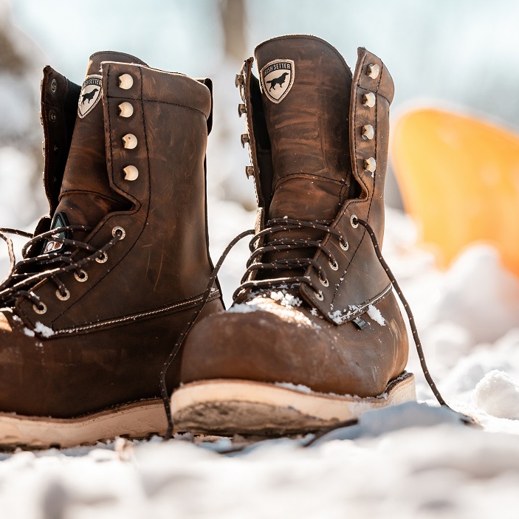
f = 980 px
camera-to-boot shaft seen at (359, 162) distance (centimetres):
70.5
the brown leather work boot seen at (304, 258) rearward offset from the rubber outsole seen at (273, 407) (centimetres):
9.6
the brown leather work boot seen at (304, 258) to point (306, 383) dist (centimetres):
10.9
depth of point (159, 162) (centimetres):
71.4
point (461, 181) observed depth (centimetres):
139.1
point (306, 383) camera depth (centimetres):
59.1
